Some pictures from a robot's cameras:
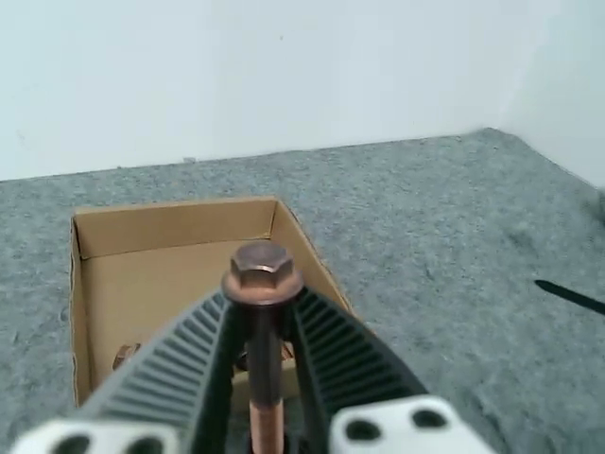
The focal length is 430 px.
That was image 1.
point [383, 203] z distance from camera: 0.468 metres
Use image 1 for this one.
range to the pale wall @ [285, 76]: 0.459 metres
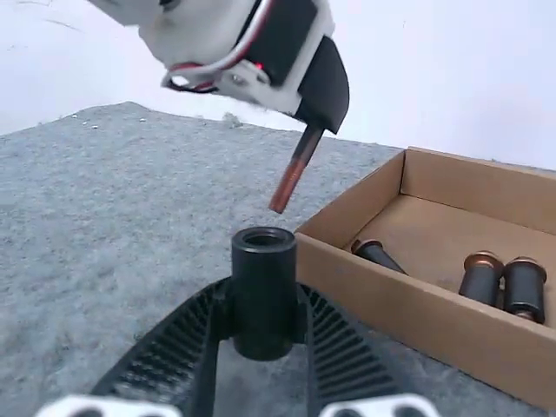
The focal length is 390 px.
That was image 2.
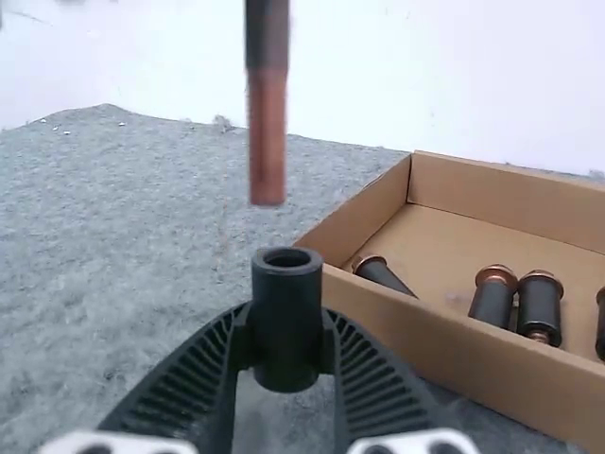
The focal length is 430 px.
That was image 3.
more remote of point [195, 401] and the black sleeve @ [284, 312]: the black sleeve @ [284, 312]
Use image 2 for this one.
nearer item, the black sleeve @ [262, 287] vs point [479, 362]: the black sleeve @ [262, 287]
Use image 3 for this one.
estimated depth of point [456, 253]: 0.266 metres
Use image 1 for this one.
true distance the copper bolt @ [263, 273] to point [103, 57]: 0.335 metres
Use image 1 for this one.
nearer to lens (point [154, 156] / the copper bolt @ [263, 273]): the copper bolt @ [263, 273]
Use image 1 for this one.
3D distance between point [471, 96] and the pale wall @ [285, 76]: 0.341 metres
